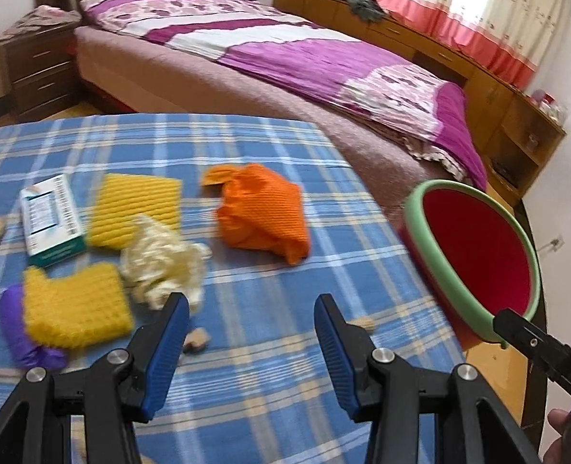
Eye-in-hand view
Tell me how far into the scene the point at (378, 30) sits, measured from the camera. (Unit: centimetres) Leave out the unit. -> 236.2
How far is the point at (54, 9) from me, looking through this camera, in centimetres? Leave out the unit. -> 85.3
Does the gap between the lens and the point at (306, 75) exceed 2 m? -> Nope
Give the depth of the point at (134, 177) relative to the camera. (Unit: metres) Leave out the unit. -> 0.241
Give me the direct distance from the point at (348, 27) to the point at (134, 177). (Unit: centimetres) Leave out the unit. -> 314.3
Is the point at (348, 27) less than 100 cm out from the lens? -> Nope
